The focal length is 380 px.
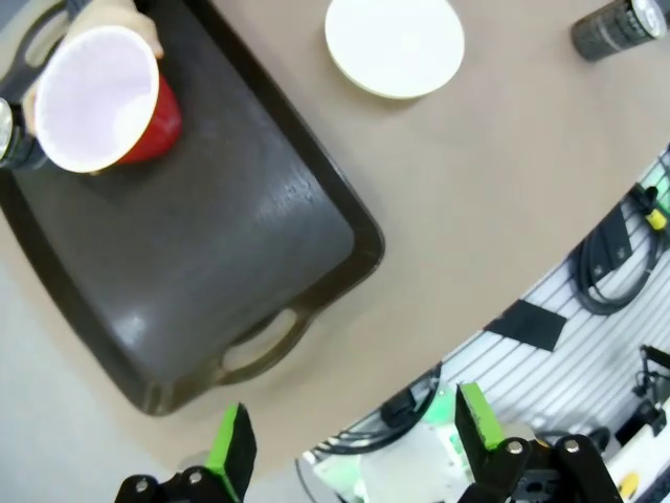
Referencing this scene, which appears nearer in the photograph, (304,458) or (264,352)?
(264,352)

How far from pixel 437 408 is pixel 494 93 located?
420mm

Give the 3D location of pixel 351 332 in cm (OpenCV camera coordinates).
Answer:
(1.5, 6.9, 34.4)

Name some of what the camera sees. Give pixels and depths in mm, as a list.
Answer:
- tray (210,263): 320 mm

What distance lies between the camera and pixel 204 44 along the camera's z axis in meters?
0.289

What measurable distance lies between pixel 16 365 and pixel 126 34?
0.389 meters

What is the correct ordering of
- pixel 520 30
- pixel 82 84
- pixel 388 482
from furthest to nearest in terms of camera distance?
pixel 388 482 > pixel 520 30 > pixel 82 84

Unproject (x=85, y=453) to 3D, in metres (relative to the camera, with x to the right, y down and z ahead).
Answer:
(-0.345, 0.271, 0.396)

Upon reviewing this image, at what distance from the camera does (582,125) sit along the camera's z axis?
0.330 m

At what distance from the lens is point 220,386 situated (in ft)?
1.045

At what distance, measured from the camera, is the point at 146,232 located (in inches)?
12.22

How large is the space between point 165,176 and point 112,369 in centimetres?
18.9

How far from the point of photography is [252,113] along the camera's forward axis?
0.303 meters

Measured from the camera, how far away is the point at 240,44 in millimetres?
271

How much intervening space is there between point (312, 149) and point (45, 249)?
278mm

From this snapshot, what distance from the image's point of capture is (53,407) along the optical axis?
0.335 metres

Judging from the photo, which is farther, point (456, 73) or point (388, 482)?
point (388, 482)

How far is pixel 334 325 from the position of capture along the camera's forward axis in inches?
13.44
